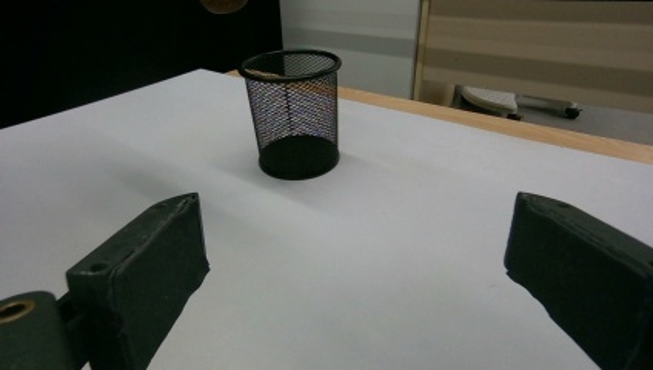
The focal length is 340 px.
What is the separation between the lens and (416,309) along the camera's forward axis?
0.196 m

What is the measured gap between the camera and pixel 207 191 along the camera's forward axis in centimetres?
30.5

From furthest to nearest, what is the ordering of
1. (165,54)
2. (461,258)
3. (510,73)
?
(510,73), (165,54), (461,258)

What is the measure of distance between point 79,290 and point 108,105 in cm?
54.9

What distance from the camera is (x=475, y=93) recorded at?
6.160 feet

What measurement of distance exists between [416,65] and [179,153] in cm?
130.5

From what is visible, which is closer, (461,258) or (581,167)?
(461,258)

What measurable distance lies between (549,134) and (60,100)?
42.35 inches

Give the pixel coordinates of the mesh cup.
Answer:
[298, 113]

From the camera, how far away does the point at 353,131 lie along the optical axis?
39.3cm

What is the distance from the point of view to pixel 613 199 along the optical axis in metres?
0.270

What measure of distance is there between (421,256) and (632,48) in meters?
1.287

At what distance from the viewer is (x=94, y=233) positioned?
0.263 metres

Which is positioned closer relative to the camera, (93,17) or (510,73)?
(93,17)

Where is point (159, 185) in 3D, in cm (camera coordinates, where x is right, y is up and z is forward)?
(-15.9, -0.1, 31.8)

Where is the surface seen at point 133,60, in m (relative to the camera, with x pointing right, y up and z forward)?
(-0.568, 0.365, 0.981)

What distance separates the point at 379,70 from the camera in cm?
154.4

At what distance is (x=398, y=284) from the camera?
0.211 meters
